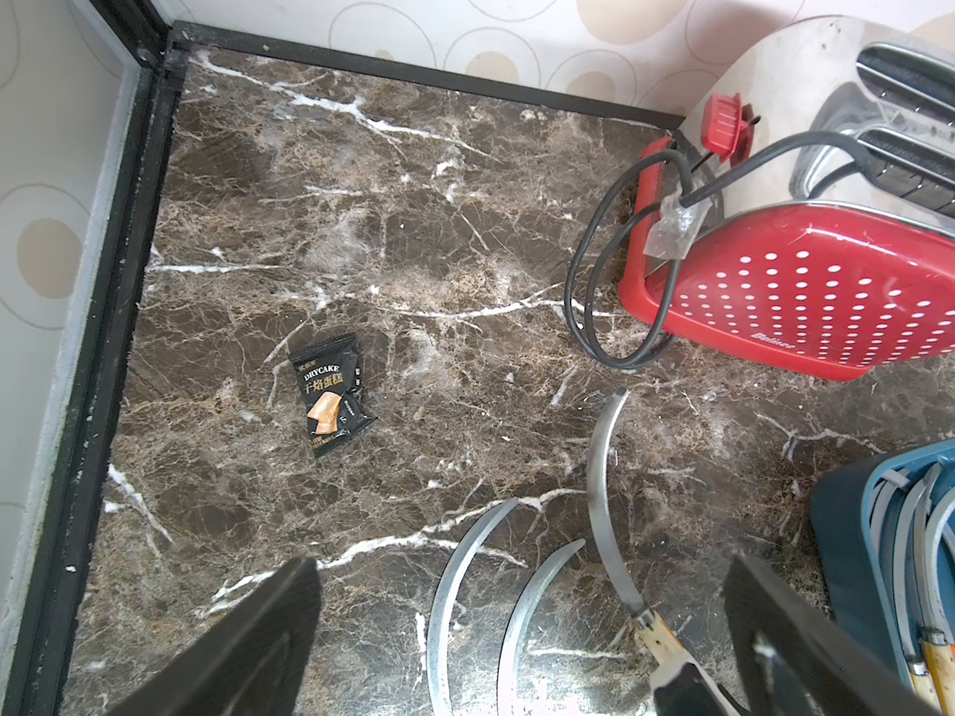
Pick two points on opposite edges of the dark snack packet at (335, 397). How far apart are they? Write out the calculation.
Physical size ≈ 7.6 cm
Opposite edges: (321, 342), (346, 440)
Size in pixels = √((346 − 321)² + (440 − 342)²) = 101 px
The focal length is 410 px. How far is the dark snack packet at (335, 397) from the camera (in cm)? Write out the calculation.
Distance from the camera = focal length × physical size / size in pixels = 410 × 7.6 / 101 = 30.9 cm
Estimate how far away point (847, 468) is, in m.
0.382
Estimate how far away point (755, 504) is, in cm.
39.8
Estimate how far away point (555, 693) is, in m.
0.329
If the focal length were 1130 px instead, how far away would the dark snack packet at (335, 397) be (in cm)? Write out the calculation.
Distance from the camera = focal length × physical size / size in pixels = 1130 × 7.6 / 101 = 85.0 cm
